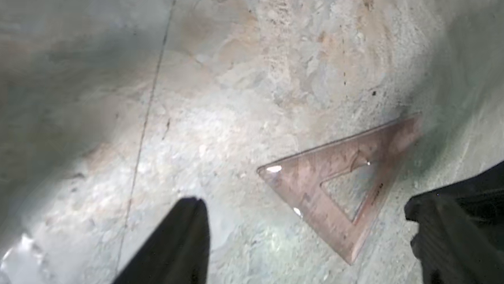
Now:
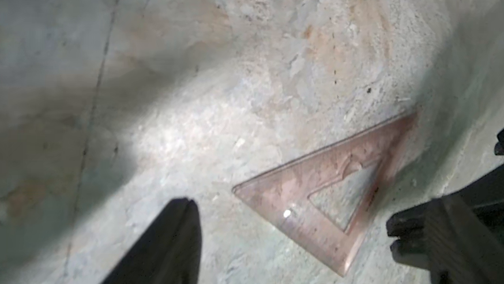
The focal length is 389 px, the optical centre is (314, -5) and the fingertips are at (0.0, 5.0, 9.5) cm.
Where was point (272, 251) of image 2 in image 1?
[289, 231]
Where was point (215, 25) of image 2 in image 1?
[247, 26]
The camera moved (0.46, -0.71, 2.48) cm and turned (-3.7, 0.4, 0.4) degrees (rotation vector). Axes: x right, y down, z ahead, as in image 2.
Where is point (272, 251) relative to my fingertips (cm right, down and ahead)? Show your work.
Same point in image 1: (289, 231)
Lens distortion: small
Without the rotation = (289, 231) rotated by (3.7, -0.4, -0.4) degrees = (289, 198)
Parallax in y = 198 − 251 = -53 px
Pixels from centre = 198 − (-5) = 203 px
Depth = (focal length × move down − pixels from centre × move ahead) / parallax = (389 × (-0.71) − 203 × 2.48) / (-53) = (-276.19 − 503.44) / (-53) = -779.63 / (-53) = 14.7 cm
Right of the camera ≈ -1.6 cm
Down from the camera ≈ 9.0 cm
Offset = (right, down, depth) − fingertips = (-1.6, 9.0, 14.7) − (0.0, 5.0, 9.5) = (-1.6, 4.0, 5.2) cm
Would the fingertips close on that exact spot? no
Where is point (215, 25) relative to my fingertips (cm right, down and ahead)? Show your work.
Same point in image 1: (247, 26)
Lens distortion: small
Without the rotation = (247, 26) rotated by (3.7, -0.4, -0.4) degrees = (245, 1)
Parallax in x = 245 − 215 = 30 px
Pixels from centre = 245 − 314 = -69 px
Depth = (focal length × move right − pixels from centre × move ahead) / parallax = (389 × 0.46 − (-69) × 2.48) / 30 = (178.94 − (-171.12)) / 30 = 350.06 / 30 = 11.7 cm
Right of the camera = (x − centre x) × depth / focal length = (215 − 314) × 11.7 / 389 = -3.0 cm
Down from the camera = (y − centre y) × depth / focal length = (25 − (-5)) × 11.7 / 389 = 0.9 cm
Offset = (right, down, depth) − fingertips = (-3.0, 0.9, 11.7) − (0.0, 5.0, 9.5) = (-3.0, -4.1, 2.2) cm
Would the fingertips close on that exact spot? no
